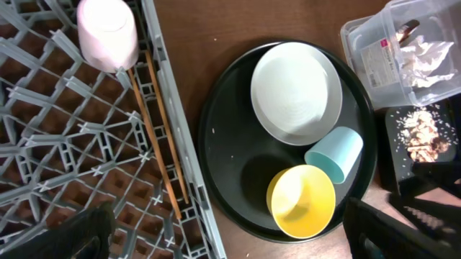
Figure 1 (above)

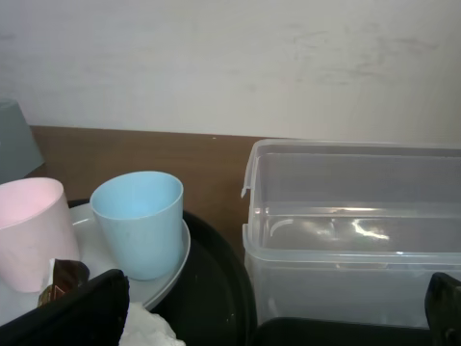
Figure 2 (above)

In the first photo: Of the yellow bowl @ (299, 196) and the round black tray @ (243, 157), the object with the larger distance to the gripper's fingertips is the yellow bowl.
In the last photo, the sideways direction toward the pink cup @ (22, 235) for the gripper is left.
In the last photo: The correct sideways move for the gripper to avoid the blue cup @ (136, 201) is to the right.
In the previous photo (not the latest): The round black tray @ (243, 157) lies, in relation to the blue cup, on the left side of it in the image.
